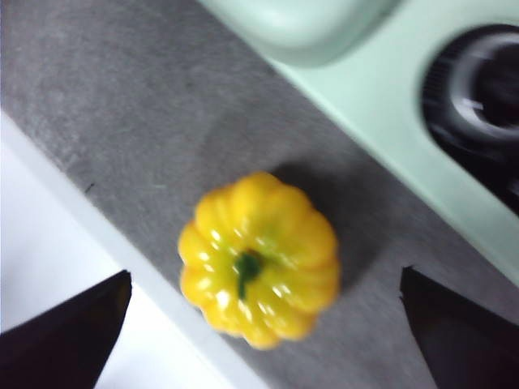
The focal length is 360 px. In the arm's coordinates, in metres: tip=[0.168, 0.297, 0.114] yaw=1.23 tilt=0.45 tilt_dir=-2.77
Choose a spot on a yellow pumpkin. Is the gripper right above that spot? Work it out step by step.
Yellow pumpkin: at (259, 258)
Where the gripper would land: (296, 256)
Offset right in the picture: about -0.018 m
Offset up in the picture: about -0.002 m
Picture right, in the arm's axes = (cos(yaw), sin(yaw)) = (cos(1.23), sin(1.23)) = (0.334, 0.942)
Picture up, in the arm's axes = (-sin(yaw), cos(yaw)) = (-0.942, 0.334)
Move = offset right * picture right + offset up * picture up = -0.018 * (0.334, 0.942) + (-0.002) * (-0.942, 0.334) = (-0.004, -0.018) m
New position = tip + move = (0.168, 0.297) + (-0.004, -0.018) = (0.164, 0.279) m
Distance to move = sqrt((-0.004)^2 + (-0.018)^2) = 0.018 m
Lined up (within 0.02 m)? 0.018 < 0.02, so yes
